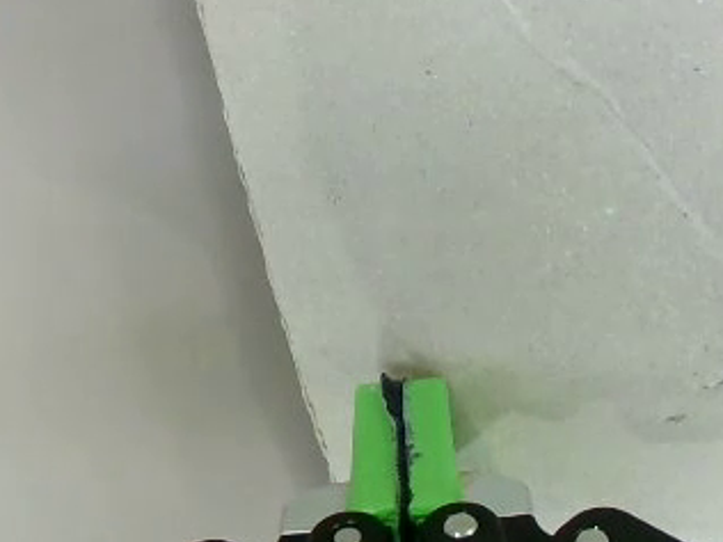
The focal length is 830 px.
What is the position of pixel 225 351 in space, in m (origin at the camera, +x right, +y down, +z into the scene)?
(-0.033, 0.020, 0.201)

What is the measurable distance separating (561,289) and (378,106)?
47 mm

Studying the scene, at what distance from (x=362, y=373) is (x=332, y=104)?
54 mm

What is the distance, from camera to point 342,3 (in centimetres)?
14.2

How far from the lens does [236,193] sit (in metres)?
0.187

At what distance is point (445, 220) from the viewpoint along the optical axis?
151 millimetres

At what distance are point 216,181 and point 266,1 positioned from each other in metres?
0.052

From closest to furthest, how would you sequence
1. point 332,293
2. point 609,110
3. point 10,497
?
point 609,110
point 332,293
point 10,497

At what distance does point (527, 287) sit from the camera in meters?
0.151

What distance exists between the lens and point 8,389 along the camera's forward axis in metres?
0.201

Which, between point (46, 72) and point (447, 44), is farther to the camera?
point (46, 72)

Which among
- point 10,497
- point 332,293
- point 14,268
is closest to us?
point 332,293

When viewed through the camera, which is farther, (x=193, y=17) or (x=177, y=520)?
(x=177, y=520)

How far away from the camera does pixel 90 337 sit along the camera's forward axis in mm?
198

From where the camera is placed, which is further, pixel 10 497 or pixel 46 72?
pixel 10 497

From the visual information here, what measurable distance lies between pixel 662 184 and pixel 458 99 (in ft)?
0.128

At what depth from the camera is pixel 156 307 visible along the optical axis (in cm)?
19.6

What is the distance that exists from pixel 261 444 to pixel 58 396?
0.178ft

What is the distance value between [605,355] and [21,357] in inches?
5.52

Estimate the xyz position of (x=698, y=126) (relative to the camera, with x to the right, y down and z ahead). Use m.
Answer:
(0.058, -0.024, 0.133)

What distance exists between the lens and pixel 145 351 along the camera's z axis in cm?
20.0

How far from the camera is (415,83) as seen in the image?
143mm

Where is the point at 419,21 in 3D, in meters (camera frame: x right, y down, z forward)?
(0.010, -0.043, 0.139)
